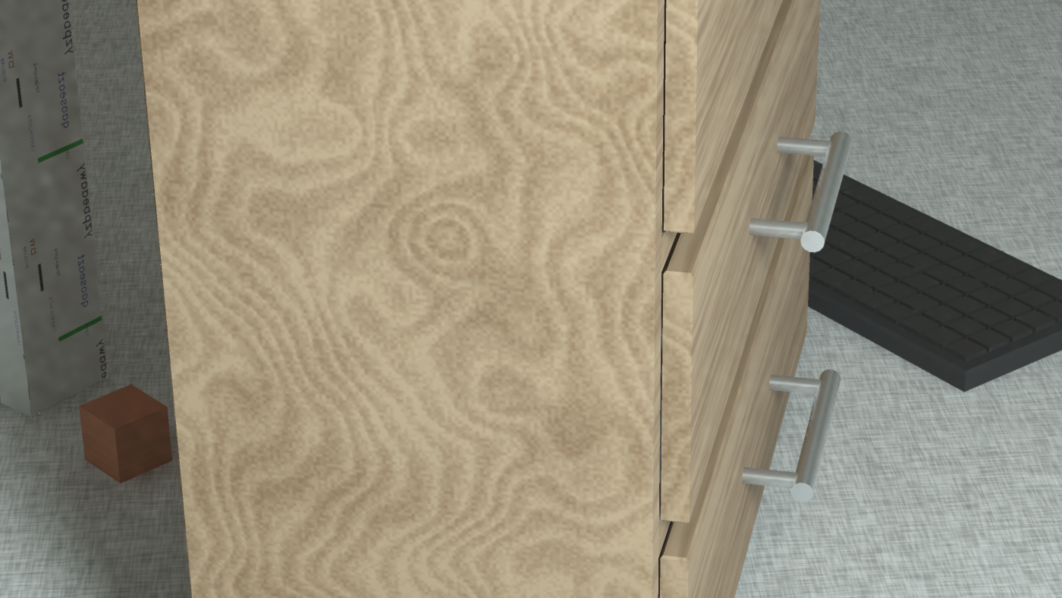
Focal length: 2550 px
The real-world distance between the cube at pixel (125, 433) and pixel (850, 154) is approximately 0.601 meters.
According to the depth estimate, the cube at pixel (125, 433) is 1.377 meters from the camera.
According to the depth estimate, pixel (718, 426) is 1.133 meters from the camera.
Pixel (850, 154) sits 1.752 meters from the camera.
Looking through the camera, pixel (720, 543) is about 1.177 meters away.
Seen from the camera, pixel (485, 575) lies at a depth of 1.075 meters.
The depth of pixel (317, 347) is 1.041 meters.
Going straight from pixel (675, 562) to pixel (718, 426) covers 0.082 meters.
